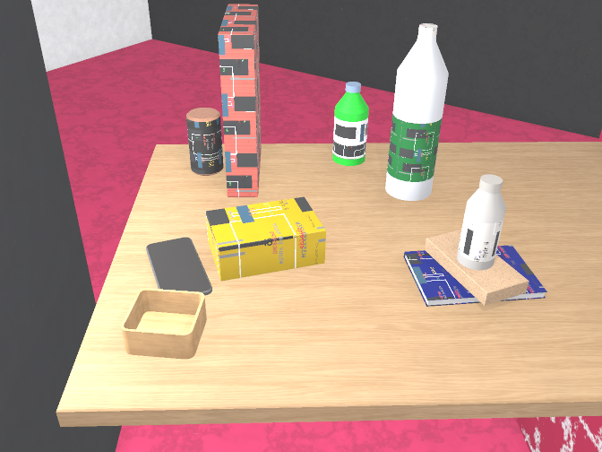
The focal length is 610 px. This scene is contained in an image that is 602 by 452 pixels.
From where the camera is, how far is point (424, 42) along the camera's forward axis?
1.01 metres

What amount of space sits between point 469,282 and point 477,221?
0.304 ft

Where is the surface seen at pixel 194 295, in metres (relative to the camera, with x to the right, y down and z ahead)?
(-0.147, 0.096, 0.836)

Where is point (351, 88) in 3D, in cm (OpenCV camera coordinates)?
(9.9, -27.0, 119.4)

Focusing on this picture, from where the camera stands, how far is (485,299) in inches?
33.88

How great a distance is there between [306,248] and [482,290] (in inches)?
10.48

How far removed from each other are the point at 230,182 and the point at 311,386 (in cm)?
49.0

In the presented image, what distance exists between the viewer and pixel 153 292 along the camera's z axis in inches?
33.09

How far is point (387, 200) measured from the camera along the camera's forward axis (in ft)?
3.75

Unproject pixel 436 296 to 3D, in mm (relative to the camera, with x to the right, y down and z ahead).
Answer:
(197, 102, 885)

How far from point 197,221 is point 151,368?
13.87 inches

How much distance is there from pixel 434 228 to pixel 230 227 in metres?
0.36

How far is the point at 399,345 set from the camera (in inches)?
32.04

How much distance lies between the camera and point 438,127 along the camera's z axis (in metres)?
1.08

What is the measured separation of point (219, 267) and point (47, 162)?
0.56 meters

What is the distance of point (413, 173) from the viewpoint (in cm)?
111.2

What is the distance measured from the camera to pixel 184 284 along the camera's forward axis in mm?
904

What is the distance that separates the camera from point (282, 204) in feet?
3.29
